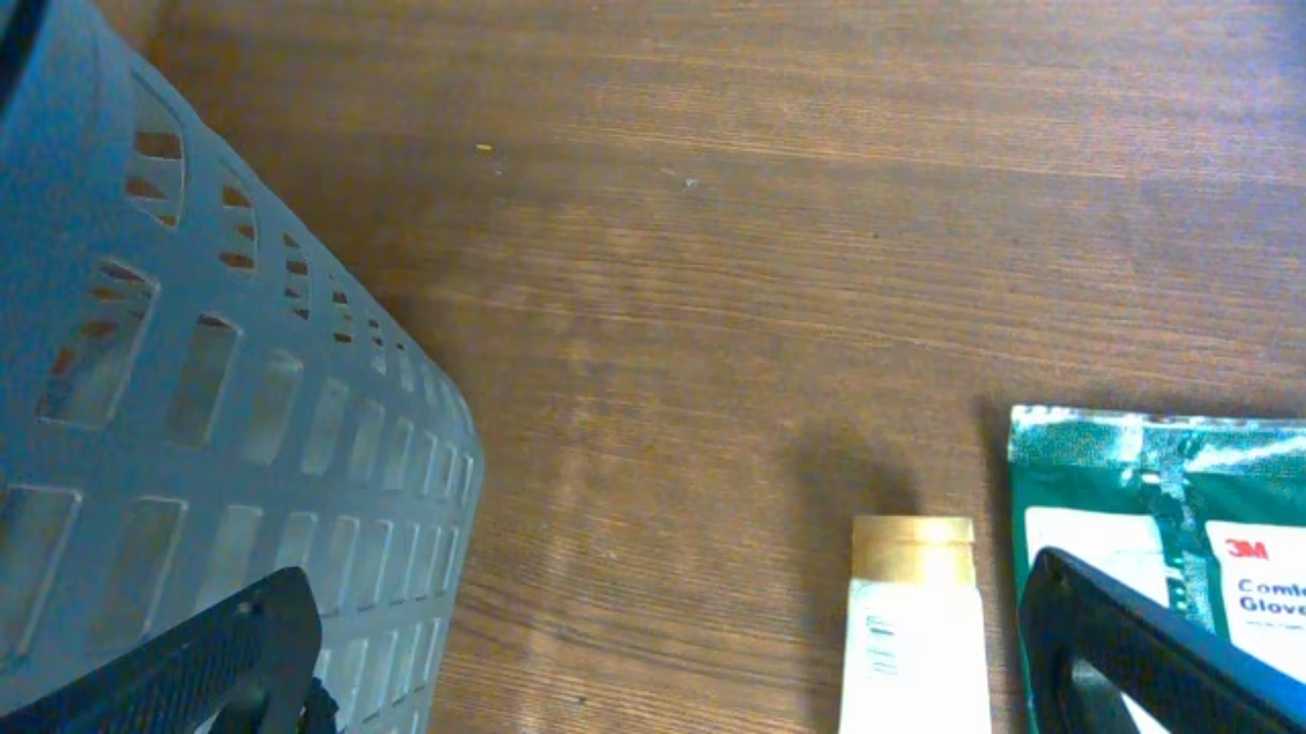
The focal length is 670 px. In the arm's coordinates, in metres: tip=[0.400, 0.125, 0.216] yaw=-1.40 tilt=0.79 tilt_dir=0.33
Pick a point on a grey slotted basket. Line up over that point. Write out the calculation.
Grey slotted basket: at (237, 435)
Spot straight below the gripper: (729, 593)
Gap right in the image ≈ -0.099 m
Gap up in the image ≈ 0.033 m
Image right, in the arm's axes = (cos(yaw), sin(yaw)) = (cos(-1.40), sin(-1.40)) = (0.170, -0.985)
Image up, in the arm's axes = (-sin(yaw), cos(yaw)) = (0.985, 0.170)
Move = gap right × image right + gap up × image up = -0.099 × (0.170, -0.985) + 0.033 × (0.985, 0.170) = (0.016, 0.103) m
New position = tip + move = (0.400, 0.125) + (0.016, 0.103) = (0.416, 0.228) m
Distance to move = √(0.016² + 0.103²) = 0.104 m
Lined up before the move (within 0.02 m)? 0.104 ≥ 0.02, so no
